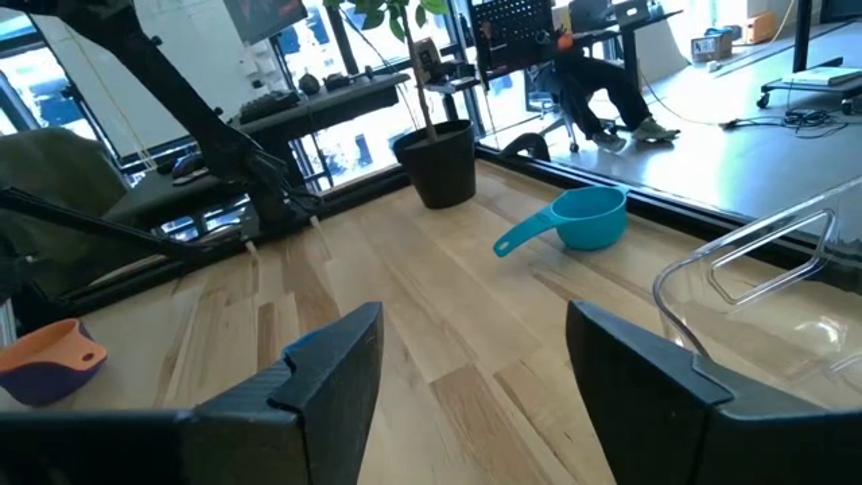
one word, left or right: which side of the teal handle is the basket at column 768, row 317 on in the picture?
right

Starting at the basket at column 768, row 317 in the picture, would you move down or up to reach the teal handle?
up

